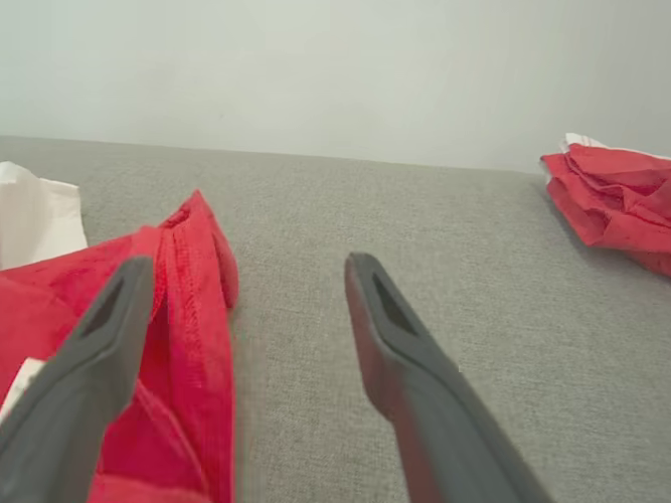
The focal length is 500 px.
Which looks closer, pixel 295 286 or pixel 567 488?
pixel 567 488

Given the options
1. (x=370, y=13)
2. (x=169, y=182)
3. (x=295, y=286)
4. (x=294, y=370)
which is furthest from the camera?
(x=370, y=13)

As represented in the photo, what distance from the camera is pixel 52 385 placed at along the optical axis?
0.232 feet

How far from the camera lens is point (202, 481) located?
0.588 feet

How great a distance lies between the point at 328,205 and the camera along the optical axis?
374 mm

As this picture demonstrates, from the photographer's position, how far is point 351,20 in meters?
0.56

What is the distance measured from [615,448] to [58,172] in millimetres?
417

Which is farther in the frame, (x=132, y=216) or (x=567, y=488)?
(x=132, y=216)

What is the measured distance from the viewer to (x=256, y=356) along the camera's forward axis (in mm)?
238

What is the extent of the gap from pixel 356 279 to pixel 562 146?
391 mm

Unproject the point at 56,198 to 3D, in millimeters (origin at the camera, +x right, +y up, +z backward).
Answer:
(-186, 36, -307)

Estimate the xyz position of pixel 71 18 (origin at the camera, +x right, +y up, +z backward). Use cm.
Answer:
(-32.3, 28.9, -56.4)

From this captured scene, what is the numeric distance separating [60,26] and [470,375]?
0.62 m

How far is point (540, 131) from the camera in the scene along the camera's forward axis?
2.006 ft

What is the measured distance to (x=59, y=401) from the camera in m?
0.07

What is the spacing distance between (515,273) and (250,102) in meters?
0.41

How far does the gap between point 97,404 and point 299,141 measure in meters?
0.58

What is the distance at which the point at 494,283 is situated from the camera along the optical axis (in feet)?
1.01

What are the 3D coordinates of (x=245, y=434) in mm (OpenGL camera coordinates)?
(-38, -78, -204)

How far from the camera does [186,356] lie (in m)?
0.19

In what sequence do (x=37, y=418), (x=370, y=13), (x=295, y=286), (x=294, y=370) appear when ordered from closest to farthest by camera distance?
(x=37, y=418)
(x=294, y=370)
(x=295, y=286)
(x=370, y=13)

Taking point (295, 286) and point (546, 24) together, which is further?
point (546, 24)

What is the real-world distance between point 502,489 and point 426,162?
0.59m
